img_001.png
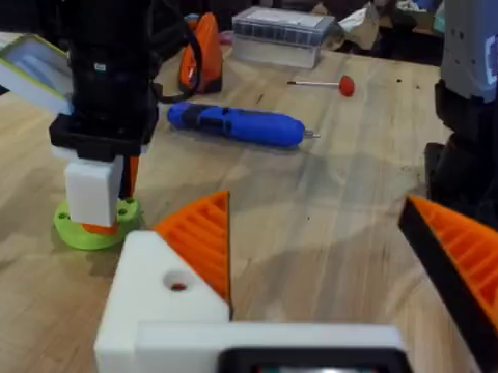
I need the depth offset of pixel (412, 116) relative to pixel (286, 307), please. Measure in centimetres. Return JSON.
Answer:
{"estimate_cm": 32.9}
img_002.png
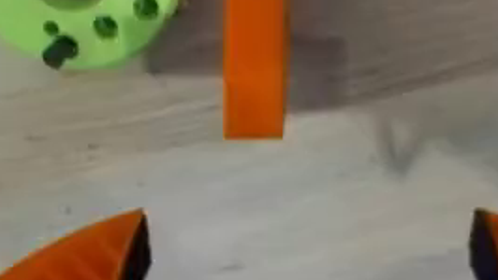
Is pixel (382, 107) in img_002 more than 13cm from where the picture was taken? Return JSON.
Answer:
{"estimate": true}
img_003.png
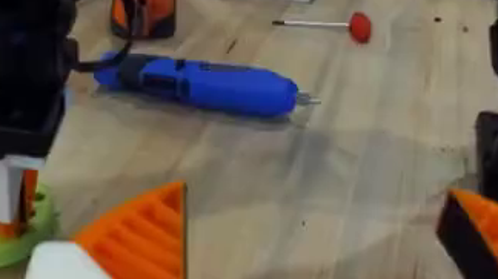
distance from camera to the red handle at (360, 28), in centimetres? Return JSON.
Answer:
{"estimate_cm": 74.1}
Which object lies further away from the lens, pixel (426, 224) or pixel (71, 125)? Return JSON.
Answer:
{"estimate": "pixel (71, 125)"}
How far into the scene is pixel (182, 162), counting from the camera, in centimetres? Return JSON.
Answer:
{"estimate_cm": 48.5}
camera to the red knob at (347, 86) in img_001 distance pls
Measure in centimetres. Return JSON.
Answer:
{"estimate_cm": 71.9}
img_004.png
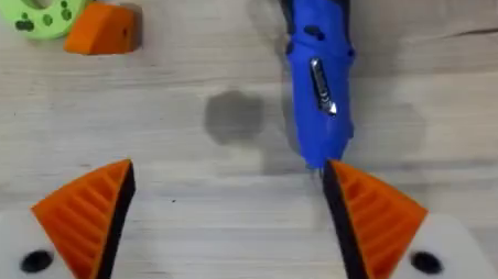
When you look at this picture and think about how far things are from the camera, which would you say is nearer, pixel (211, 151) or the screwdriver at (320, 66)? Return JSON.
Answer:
{"estimate": "screwdriver at (320, 66)"}
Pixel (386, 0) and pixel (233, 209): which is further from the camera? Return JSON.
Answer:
{"estimate": "pixel (233, 209)"}
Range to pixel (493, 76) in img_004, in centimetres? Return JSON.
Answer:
{"estimate_cm": 35.8}
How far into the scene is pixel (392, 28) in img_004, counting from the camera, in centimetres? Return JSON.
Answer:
{"estimate_cm": 35.4}
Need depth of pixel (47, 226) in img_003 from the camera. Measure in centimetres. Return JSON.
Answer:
{"estimate_cm": 37.8}
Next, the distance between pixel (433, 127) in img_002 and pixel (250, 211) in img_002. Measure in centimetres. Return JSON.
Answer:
{"estimate_cm": 9.9}
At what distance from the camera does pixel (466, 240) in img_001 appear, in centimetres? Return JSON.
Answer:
{"estimate_cm": 17.5}
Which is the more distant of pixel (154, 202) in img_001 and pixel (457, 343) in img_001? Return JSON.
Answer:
{"estimate": "pixel (154, 202) in img_001"}
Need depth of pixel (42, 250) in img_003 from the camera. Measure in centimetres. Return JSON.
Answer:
{"estimate_cm": 14.3}
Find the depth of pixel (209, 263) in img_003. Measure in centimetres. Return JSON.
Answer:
{"estimate_cm": 38.9}
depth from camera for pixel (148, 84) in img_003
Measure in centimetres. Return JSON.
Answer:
{"estimate_cm": 55.4}
